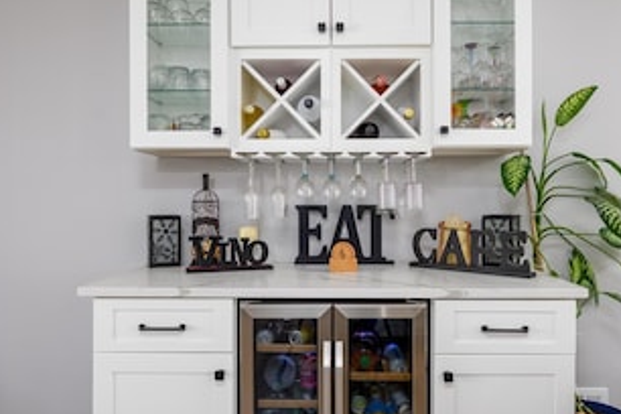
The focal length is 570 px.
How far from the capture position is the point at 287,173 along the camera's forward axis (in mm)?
2698

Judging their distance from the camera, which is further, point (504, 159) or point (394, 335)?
point (504, 159)

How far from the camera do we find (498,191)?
8.70 ft

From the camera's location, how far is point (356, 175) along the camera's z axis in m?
2.49

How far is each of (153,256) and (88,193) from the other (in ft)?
1.47

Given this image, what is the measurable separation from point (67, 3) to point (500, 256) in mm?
2277

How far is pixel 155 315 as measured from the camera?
203cm

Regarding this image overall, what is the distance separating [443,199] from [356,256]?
0.51m

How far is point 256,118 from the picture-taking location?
250 centimetres

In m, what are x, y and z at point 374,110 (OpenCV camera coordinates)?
(0.27, -0.40, 2.37)

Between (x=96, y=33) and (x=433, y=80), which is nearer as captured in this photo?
(x=433, y=80)

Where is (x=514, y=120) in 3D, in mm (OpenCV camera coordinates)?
(835, -352, 2287)

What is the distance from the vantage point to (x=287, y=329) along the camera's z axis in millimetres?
2077

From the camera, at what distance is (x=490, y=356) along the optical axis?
1966 mm

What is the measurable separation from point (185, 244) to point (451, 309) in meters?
1.31

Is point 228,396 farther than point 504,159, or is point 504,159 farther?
point 504,159

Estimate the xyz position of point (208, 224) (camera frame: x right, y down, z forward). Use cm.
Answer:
(-44, 7, 249)

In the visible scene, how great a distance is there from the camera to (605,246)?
2638mm

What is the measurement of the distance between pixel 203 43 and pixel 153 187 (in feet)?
2.47

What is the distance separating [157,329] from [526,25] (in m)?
1.83

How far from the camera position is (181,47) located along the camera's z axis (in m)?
2.38
